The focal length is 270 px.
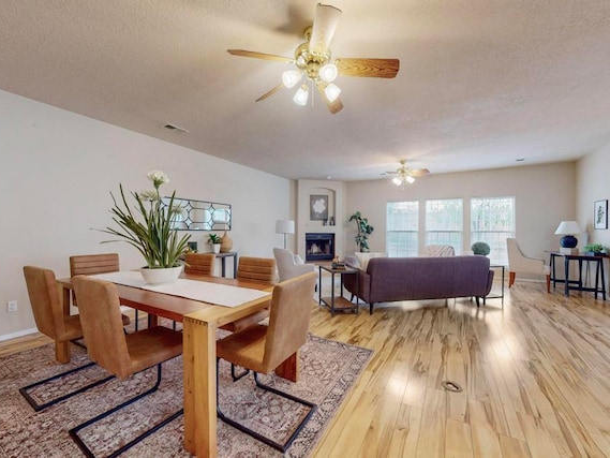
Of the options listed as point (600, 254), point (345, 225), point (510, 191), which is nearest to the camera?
point (600, 254)

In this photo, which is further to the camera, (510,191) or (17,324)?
(510,191)

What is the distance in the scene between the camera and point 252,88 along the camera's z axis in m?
2.59

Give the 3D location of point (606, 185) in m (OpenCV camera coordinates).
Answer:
(4.86, -0.71, 4.42)

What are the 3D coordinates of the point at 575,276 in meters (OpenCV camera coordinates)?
(5.40, 0.95, 5.48)

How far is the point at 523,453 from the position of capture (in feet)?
4.74

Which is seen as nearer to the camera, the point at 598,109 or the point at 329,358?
the point at 329,358

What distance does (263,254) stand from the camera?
6.51 m

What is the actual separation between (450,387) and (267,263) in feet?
5.66

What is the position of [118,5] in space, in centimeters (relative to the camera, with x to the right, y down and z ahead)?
(-115, -137, 164)

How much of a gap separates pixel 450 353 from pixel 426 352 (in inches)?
9.0

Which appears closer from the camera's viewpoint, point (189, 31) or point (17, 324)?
point (189, 31)

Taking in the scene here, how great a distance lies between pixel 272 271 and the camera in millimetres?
2461

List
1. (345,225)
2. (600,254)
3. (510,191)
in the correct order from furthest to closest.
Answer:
(345,225) > (510,191) > (600,254)

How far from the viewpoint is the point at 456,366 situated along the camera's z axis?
7.66 feet

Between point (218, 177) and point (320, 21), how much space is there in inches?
162

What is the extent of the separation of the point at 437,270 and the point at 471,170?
3739mm

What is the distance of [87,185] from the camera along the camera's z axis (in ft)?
10.9

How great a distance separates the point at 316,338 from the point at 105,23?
313cm

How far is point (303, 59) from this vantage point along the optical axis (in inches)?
70.4

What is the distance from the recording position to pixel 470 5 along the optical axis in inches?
64.3

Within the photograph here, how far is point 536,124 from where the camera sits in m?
3.52

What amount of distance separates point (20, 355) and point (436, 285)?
4632 mm
